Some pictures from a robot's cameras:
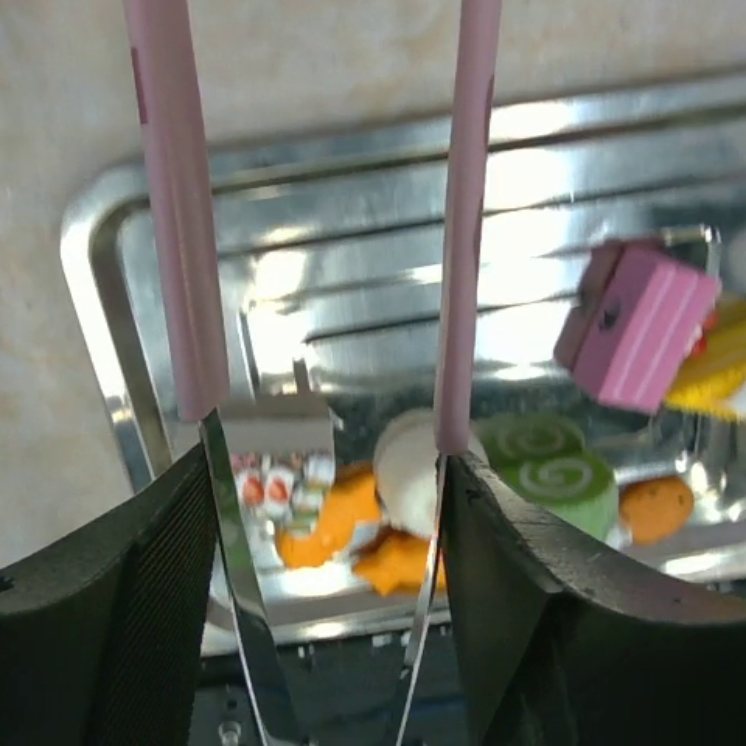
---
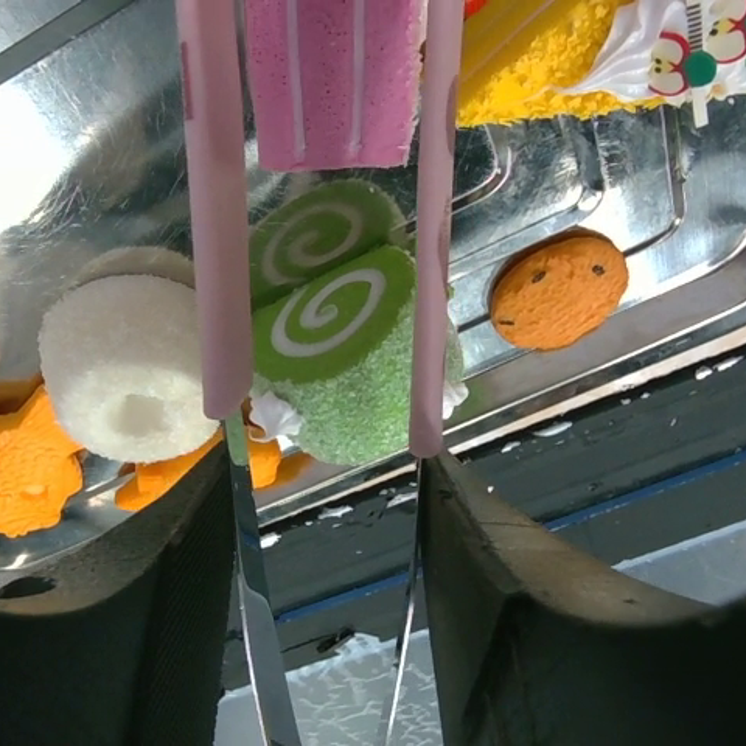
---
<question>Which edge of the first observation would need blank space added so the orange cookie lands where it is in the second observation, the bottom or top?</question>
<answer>bottom</answer>
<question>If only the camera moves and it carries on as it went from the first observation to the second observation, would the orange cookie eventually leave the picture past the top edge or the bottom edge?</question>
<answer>the top edge</answer>
